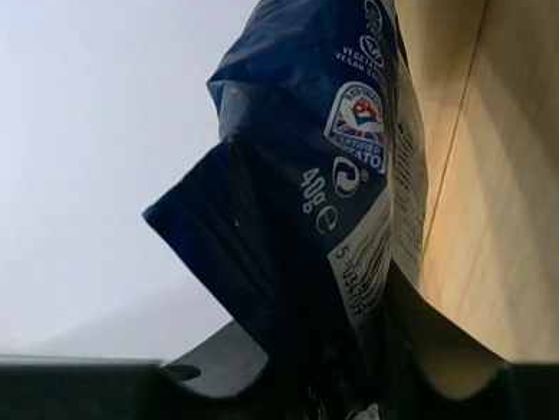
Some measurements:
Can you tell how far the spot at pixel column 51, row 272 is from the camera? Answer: Looking through the camera, the spot at pixel column 51, row 272 is about 696 millimeters away.
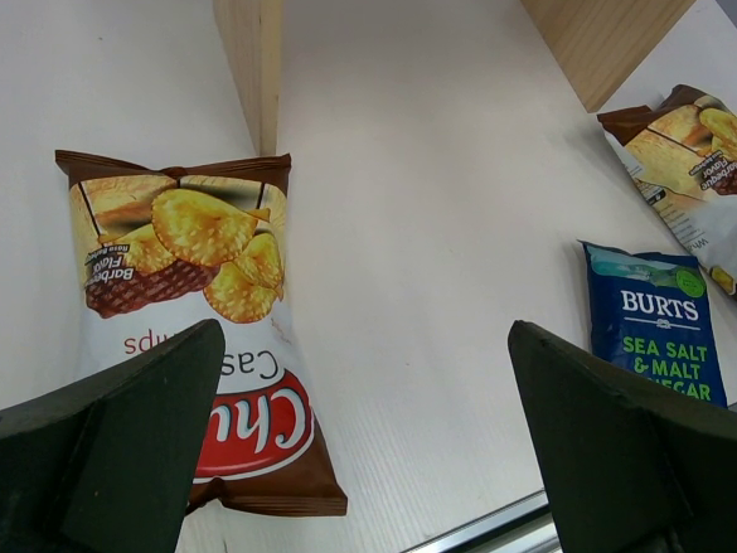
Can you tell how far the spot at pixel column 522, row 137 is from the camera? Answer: Looking through the camera, the spot at pixel column 522, row 137 is about 529 millimeters away.
